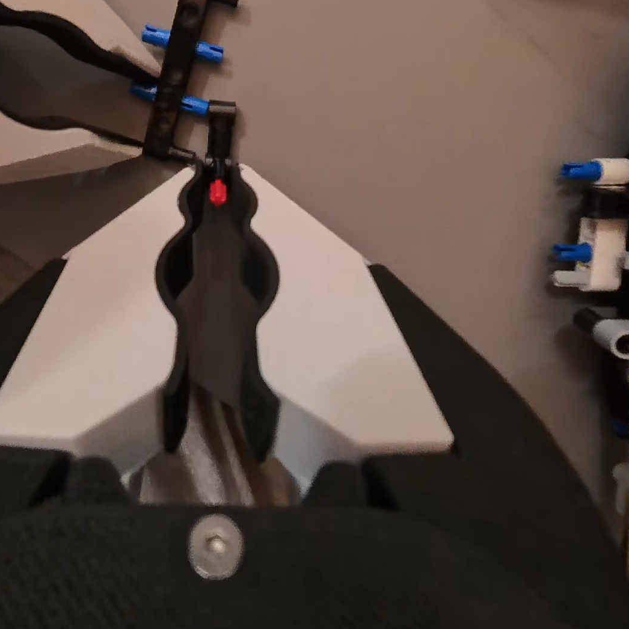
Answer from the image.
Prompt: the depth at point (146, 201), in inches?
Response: Depth: 4.1 in.

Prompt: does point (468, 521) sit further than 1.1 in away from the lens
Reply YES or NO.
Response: YES.

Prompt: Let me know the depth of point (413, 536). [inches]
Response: About 2.4 in from the camera.

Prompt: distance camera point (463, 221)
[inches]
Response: It's about 6.4 in away.

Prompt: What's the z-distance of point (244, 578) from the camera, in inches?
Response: It's about 2.1 in away.

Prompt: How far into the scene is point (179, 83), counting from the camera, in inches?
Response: Looks like 5.0 in.

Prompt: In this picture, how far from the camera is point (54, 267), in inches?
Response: It's roughly 3.3 in from the lens.

